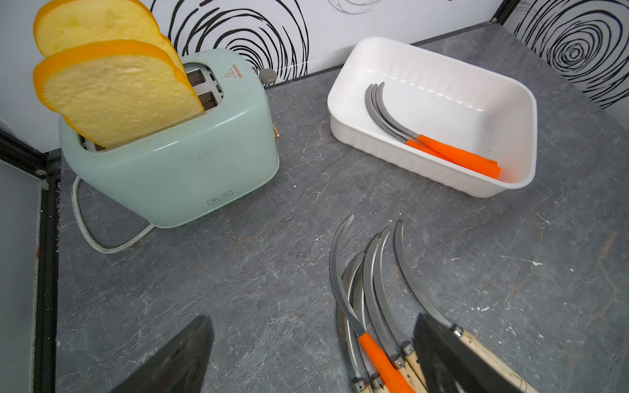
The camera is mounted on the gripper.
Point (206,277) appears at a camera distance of 33 cm.
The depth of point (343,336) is 30 cm.
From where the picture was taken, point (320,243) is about 36 cm away.
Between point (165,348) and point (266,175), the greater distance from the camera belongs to point (266,175).
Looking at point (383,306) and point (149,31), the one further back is point (383,306).
